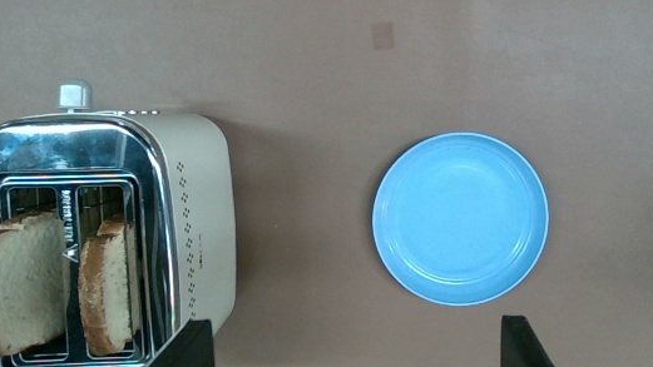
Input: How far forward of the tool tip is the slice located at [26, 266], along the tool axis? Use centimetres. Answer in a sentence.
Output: Along where the gripper points, the separation between its tips and the slice located at [26, 266] is 20cm.
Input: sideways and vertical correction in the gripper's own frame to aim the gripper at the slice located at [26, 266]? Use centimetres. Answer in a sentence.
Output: The alignment correction needed for the slice located at [26, 266] in the gripper frame is 27cm to the left and 5cm down.
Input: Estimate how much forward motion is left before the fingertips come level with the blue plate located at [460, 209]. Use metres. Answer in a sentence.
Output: The along-axis distance from the fingertips to the blue plate located at [460, 209] works out to 0.40m.
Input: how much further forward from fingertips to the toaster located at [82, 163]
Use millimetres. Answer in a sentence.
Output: Moving straight along its axis, the tool tip reaches the level of the toaster located at [82, 163] after 211mm.
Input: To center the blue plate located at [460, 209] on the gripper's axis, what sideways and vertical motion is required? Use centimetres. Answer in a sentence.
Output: The alignment correction needed for the blue plate located at [460, 209] in the gripper's frame is 9cm to the right and 5cm down.
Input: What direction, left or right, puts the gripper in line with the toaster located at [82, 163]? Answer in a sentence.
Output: The side of the gripper that the toaster located at [82, 163] is on is the left.
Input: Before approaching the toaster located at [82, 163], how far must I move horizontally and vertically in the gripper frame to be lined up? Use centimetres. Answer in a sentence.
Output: To line the gripper up with the toaster located at [82, 163] in its own frame, it should move 23cm to the left and 3cm up.
